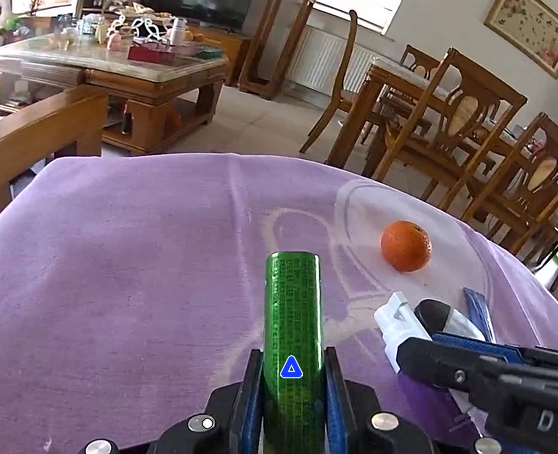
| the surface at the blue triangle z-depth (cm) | 9.8 |
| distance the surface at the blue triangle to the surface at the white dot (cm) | 3.5 |
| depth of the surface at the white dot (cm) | 7.1 |
